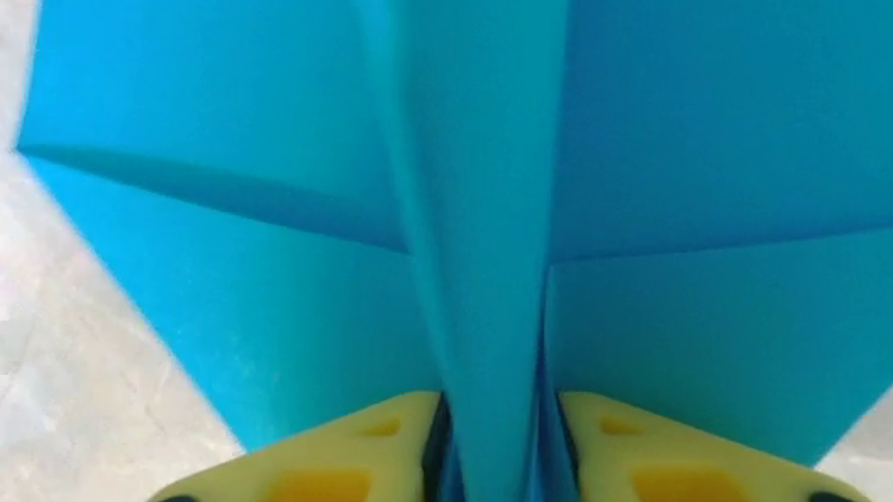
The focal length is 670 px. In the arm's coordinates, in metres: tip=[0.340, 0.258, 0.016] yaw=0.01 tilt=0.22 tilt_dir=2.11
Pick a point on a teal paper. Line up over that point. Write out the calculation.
Teal paper: at (407, 44)
Spot straight below the gripper: (499, 425)
Error right in the image ~ -0.008 m
Error up in the image ~ 0.053 m
Image right, in the arm's axes = (cos(yaw), sin(yaw)) = (cos(0.01), sin(0.01)) = (1.000, 0.010)
Image up, in the arm's axes = (-sin(yaw), cos(yaw)) = (-0.010, 1.000)
Move = error right * image right + error up * image up = -0.008 * (1.000, 0.010) + 0.053 * (-0.010, 1.000) = (-0.009, 0.053) m
Target = tip + move = (0.340, 0.258) + (-0.009, 0.053) = (0.331, 0.311) m
Distance to move = sqrt((-0.009)**2 + 0.053**2) = 0.054 m
Lined up before moving (within 0.02 m)? 0.054 >= 0.02, so no
